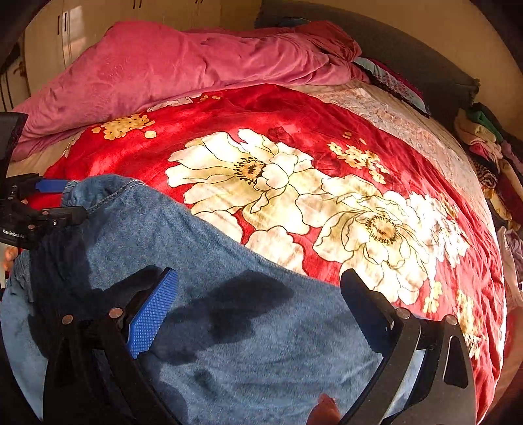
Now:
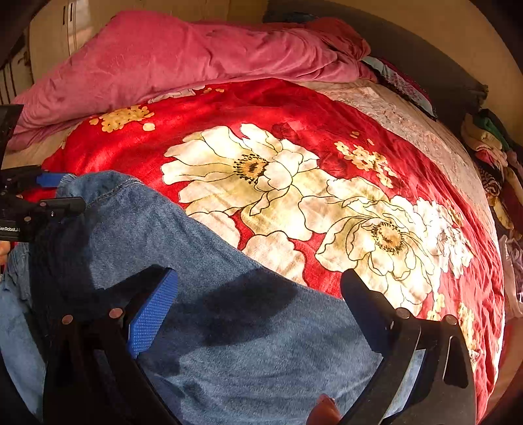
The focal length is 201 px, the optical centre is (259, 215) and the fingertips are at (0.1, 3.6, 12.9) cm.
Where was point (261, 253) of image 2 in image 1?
[263, 246]
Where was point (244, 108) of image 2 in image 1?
[240, 114]
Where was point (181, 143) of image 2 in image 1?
[183, 149]
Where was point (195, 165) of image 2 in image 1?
[198, 169]
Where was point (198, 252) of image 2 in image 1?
[204, 248]
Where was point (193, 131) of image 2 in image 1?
[194, 137]
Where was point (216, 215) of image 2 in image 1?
[220, 213]
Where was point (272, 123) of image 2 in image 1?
[268, 128]
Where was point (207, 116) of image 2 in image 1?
[205, 123]
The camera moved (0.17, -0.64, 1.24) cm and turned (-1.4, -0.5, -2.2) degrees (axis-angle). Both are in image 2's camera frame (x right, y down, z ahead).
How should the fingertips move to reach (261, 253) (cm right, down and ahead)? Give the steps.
Match in image 1: (263, 246)
Lens distortion: small
With the camera's turn undone = (263, 246) rotated by (1.4, 0.5, 2.2) degrees = (264, 241)
Shift in y = 241 - 253 = -12 px
Pixels from centre = 241 - 215 = 26 px
Depth = (focal length * move down - pixels from centre * move ahead) / shift = (201 * (-0.64) - 26 * 1.24) / (-12) = (-128.64 - 32.24) / (-12) = -160.88 / (-12) = 13.4 cm
Right of the camera = (x - centre x) * depth / focal length = (261 - 259) * 13.4 / 201 = 0.1 cm
Down from the camera = (y - centre y) * depth / focal length = (253 - 215) * 13.4 / 201 = 2.5 cm
From the fingertips = (right, down, depth) - fingertips = (0.1, 2.5, 13.4) - (0.1, 3.6, 12.9) = (0.0, -1.1, 0.5) cm
Between the fingers? maybe
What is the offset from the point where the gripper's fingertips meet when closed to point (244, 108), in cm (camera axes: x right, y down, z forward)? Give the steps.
Match in image 1: (240, 114)
Lens distortion: too large to triangulate
Depth by eye ≈ 25.3 cm
Right of the camera ≈ -2.2 cm
Down from the camera ≈ -15.0 cm
From the fingertips = (right, down, depth) - fingertips = (-2.2, -15.0, 25.3) - (0.1, 3.6, 12.9) = (-2.3, -18.6, 12.4) cm
Between the fingers? no
